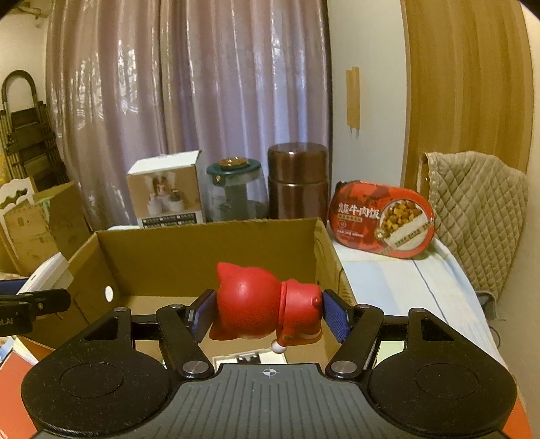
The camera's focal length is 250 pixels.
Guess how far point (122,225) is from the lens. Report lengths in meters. 1.552 m
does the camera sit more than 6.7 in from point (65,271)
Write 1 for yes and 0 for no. 1
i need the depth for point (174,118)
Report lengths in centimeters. 113.8 cm
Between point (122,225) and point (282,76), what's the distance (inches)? 54.9 in
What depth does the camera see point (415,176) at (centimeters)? 50.0 cm
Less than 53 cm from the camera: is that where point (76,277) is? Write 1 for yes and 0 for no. 1
